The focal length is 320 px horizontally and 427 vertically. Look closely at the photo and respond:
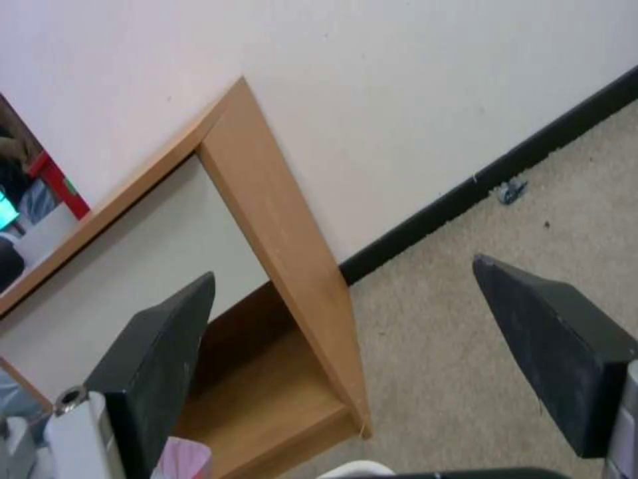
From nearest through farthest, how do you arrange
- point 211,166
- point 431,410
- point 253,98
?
1. point 211,166
2. point 431,410
3. point 253,98

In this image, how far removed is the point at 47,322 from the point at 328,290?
1.450 feet

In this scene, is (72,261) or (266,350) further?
(266,350)

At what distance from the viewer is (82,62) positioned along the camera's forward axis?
63.3 centimetres

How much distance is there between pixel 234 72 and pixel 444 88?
449mm

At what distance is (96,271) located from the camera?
41.0 centimetres

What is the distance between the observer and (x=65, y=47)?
0.622 metres

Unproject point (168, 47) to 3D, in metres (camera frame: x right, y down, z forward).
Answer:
(-0.297, -0.285, 0.634)

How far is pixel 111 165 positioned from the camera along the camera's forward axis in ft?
2.326

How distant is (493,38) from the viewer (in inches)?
26.53

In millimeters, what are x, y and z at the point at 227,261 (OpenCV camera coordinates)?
(-122, 21, 431)

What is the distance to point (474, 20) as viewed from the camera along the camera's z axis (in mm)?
659

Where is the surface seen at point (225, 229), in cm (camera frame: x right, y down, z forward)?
(-11.9, -1.1, 41.3)

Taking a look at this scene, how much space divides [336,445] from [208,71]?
1.941 ft

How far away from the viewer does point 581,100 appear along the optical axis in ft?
2.419

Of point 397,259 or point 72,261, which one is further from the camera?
point 397,259

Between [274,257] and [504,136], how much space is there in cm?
61.6

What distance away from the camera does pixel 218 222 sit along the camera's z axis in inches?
16.07

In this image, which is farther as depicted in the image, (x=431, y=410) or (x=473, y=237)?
(x=473, y=237)

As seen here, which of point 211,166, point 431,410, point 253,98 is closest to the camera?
point 211,166

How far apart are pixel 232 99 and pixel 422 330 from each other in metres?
0.468

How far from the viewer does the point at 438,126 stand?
73.5cm

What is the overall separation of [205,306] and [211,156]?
290 mm
